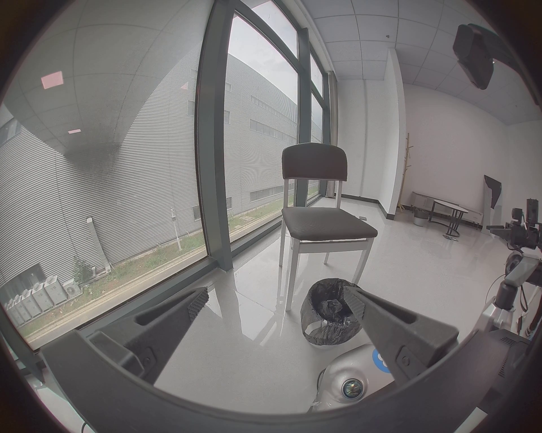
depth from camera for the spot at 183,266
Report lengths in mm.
797 mm
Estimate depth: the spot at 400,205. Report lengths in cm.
245.2 cm
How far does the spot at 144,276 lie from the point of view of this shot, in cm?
58.9 cm
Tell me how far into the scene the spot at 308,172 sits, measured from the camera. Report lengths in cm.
76.7 cm
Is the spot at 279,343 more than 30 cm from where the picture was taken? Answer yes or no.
yes
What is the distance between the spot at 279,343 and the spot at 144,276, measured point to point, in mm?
743 mm
